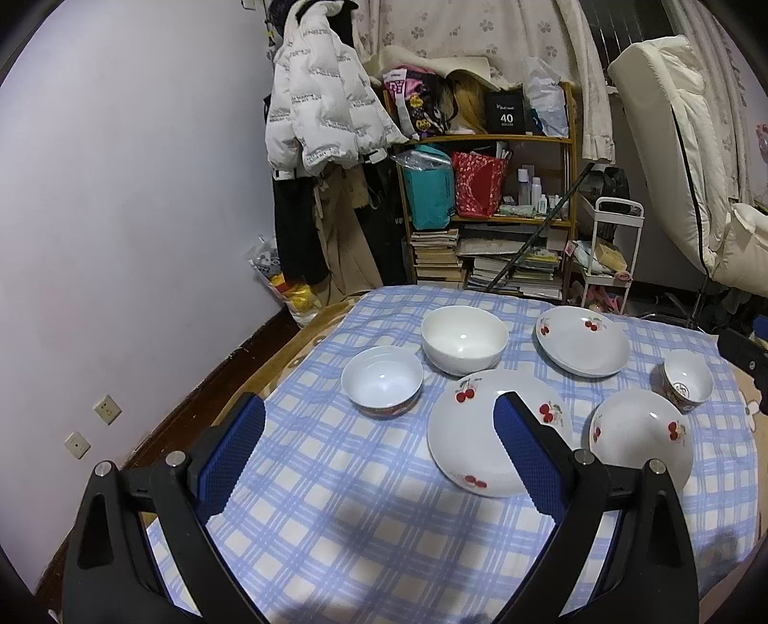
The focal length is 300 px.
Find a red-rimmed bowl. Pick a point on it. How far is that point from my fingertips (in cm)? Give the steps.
Where the fingertips would meet: at (379, 390), depth ~ 13.1 cm
Red-rimmed bowl: at (383, 382), depth ~ 44.2 cm
Ahead = object depth - fingertip depth = 44.2 - 13.1 = 31.1 cm
Right of the fingertips ~ 0.5 cm
Down from the fingertips ~ 7.1 cm
Distance = sqrt(ahead**2 + right**2 + down**2) = sqrt(31.1**2 + 0.5**2 + 7.1**2) = 31.9 cm
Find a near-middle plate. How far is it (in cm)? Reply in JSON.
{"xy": [480, 447], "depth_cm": 33.1}
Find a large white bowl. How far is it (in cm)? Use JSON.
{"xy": [464, 346], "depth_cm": 48.2}
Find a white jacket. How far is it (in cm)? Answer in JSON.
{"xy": [317, 111], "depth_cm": 70.1}
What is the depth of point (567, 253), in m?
0.933
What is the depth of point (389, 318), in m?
0.591
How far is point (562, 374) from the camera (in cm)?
39.4
